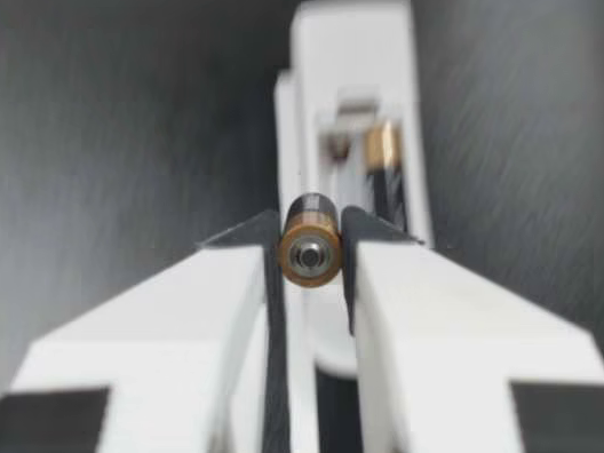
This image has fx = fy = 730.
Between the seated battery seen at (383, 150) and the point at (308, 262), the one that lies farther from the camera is the seated battery seen at (383, 150).
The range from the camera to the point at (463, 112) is 29.2 centimeters.
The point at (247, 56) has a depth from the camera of 30.7 centimeters.
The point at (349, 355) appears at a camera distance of 24.7 centimeters.
